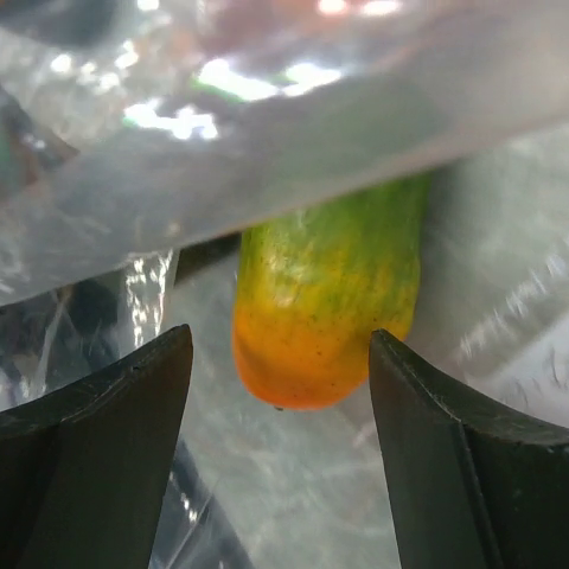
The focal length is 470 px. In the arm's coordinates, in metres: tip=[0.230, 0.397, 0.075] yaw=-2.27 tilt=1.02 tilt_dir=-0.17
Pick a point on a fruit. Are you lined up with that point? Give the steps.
Fruit: pixel (327, 275)
Going straight down, the gripper lands at: (283, 338)
Gap right in the picture ~ 0.012 m
Gap up in the picture ~ 0.021 m
Picture right, in the arm's axes = (cos(yaw), sin(yaw)) = (cos(-2.27), sin(-2.27)) = (-0.644, -0.765)
Picture up, in the arm's axes = (-sin(yaw), cos(yaw)) = (0.765, -0.644)
Move = gap right * picture right + gap up * picture up = 0.012 * (-0.644, -0.765) + 0.021 * (0.765, -0.644) = (0.008, -0.023) m
New position = tip + move = (0.230, 0.397) + (0.008, -0.023) = (0.238, 0.374) m
Length of the move = sqrt(0.008**2 + (-0.023)**2) = 0.024 m
Lined up (within 0.02 m)? 0.024 >= 0.02, so no
